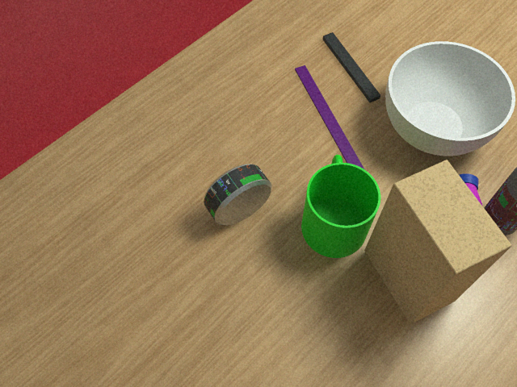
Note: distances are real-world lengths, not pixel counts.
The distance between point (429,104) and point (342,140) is 14.4 centimetres.
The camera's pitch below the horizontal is 62°.
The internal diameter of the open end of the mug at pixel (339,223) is 8.1 centimetres.
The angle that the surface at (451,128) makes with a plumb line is 90°.
